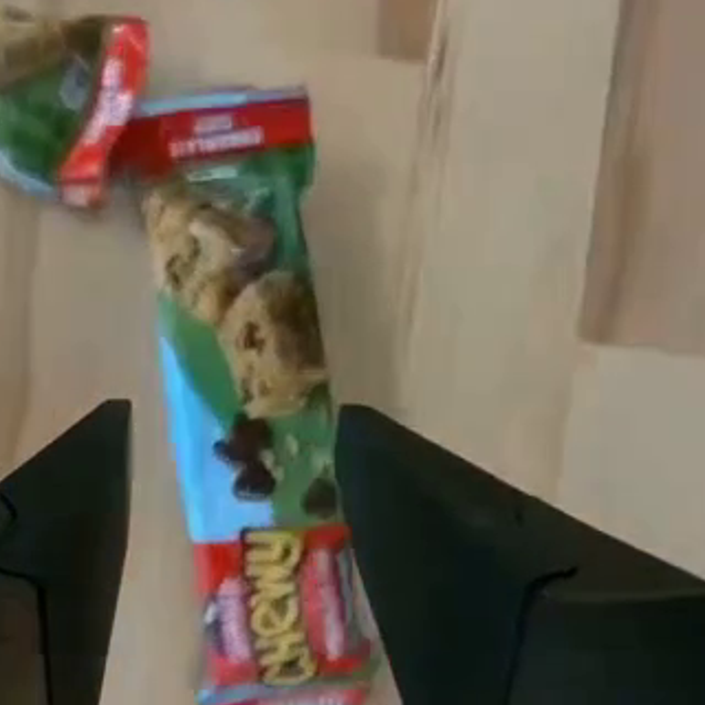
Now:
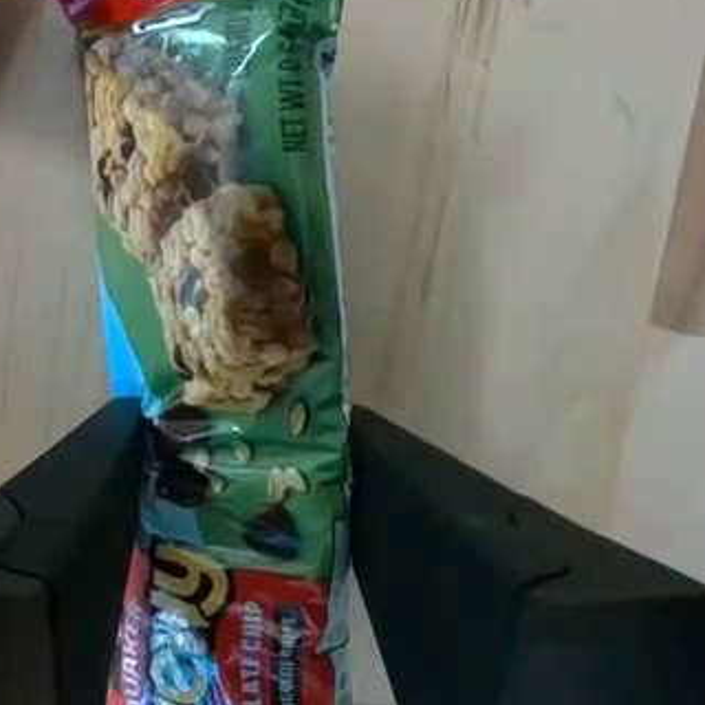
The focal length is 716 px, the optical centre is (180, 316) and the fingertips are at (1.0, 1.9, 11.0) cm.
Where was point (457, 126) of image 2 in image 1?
[425, 202]
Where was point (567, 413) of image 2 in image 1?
[520, 404]
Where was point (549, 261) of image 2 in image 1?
[498, 297]
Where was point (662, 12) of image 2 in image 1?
[565, 120]
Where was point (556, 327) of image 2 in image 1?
[507, 343]
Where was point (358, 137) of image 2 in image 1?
[353, 211]
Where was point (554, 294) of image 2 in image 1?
[503, 320]
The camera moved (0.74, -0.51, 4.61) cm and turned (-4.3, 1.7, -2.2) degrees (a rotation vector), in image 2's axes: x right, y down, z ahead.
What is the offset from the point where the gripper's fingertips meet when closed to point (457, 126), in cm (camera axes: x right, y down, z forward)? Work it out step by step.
Same point in image 1: (425, 202)
Lens distortion: small
Without the rotation = (425, 202) rotated by (4.3, -1.7, 2.2) degrees = (410, 157)
Disparity in x = 410 − 457 = -47 px
Pixels from centre = 410 − 180 = 230 px
Depth = (focal length × move right − pixels from centre × move ahead) ÷ disparity = (716 × 0.74 − 230 × 4.61) ÷ (-47) = (529.84 − 1060.3) ÷ (-47) = -530.46 ÷ (-47) = 11.3 cm
Right of the camera = (x − centre x) × depth ÷ focal length = (457 − 180) × 11.3 ÷ 716 = 4.4 cm
Down from the camera = (y − centre y) × depth ÷ focal length = (126 − 316) × 11.3 ÷ 716 = -3.0 cm
Offset = (right, down, depth) − fingertips = (4.4, -3.0, 11.3) − (1.0, 1.9, 11.0) = (3.4, -4.9, 0.3) cm
Between the fingers? no
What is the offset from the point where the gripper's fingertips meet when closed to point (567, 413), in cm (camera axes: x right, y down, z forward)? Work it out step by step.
Same point in image 1: (520, 404)
Lens distortion: small
Without the rotation = (520, 404) rotated by (4.3, -1.7, 2.2) degrees = (490, 361)
Disparity in x = 490 − 567 = -77 px
Pixels from centre = 490 − 180 = 310 px
Depth = (focal length × move right − pixels from centre × move ahead) ÷ disparity = (716 × 0.74 − 310 × 4.61) ÷ (-77) = (529.84 − 1429.1) ÷ (-77) = -899.26 ÷ (-77) = 11.7 cm
Right of the camera = (x − centre x) × depth ÷ focal length = (567 − 180) × 11.7 ÷ 716 = 6.3 cm
Down from the camera = (y − centre y) × depth ÷ focal length = (413 − 316) × 11.7 ÷ 716 = 1.6 cm
Offset = (right, down, depth) − fingertips = (6.3, 1.6, 11.7) − (1.0, 1.9, 11.0) = (5.3, -0.3, 0.7) cm
Between the fingers? no
